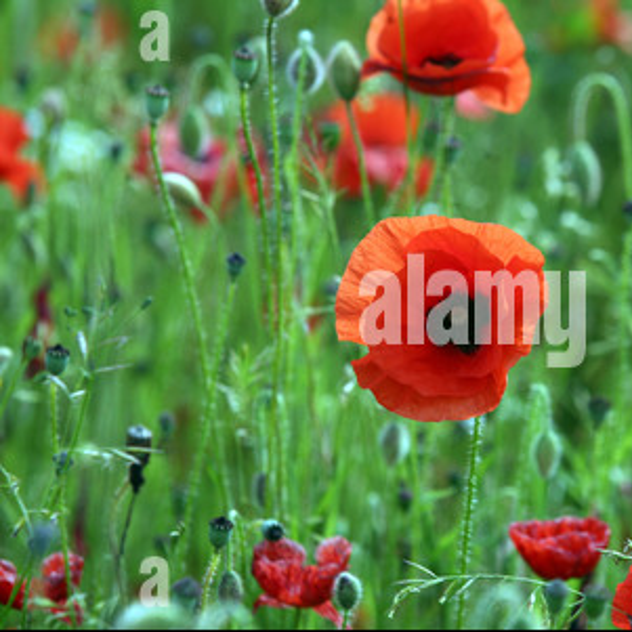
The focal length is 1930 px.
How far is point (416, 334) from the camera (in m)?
0.646
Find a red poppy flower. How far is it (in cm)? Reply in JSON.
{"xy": [460, 299], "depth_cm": 65.1}
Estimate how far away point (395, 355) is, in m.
0.638
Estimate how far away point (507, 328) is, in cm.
63.1
